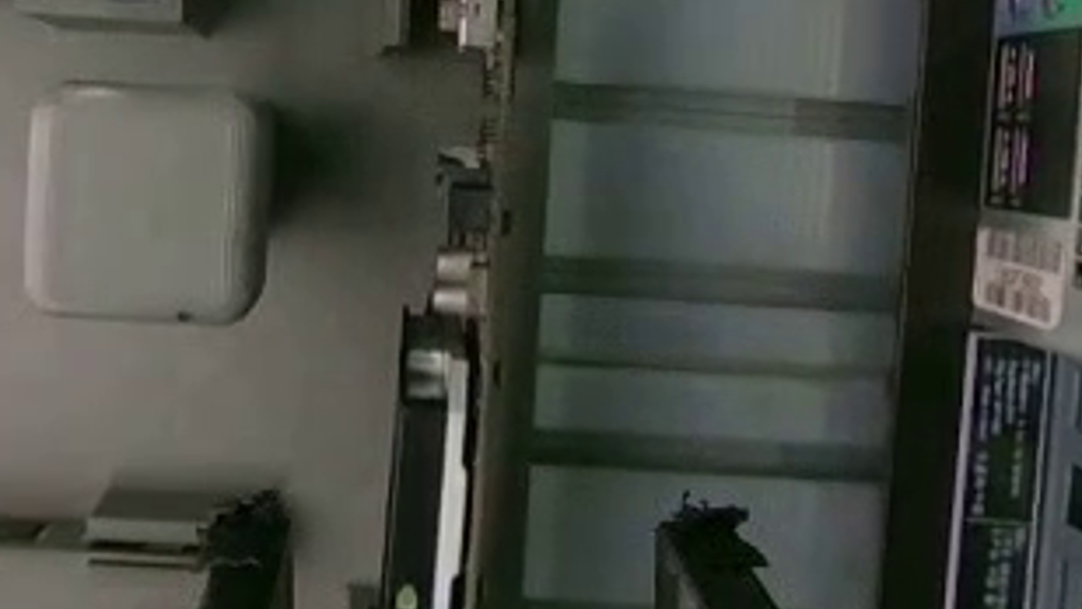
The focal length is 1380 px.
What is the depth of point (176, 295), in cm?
16.8
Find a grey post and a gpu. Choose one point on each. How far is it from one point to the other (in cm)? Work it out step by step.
Grey post: at (141, 208), depth ≈ 16.7 cm
Gpu: at (425, 603), depth ≈ 23.6 cm
Difference across the image ≈ 7.9 cm
Depth difference = 23.6 − 16.7 = 6.9 cm
Distance = √(difference across the image² + depth difference²) = √(7.9² + 6.9²) = 10.5 cm
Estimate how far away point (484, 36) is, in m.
0.229
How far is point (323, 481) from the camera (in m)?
0.311
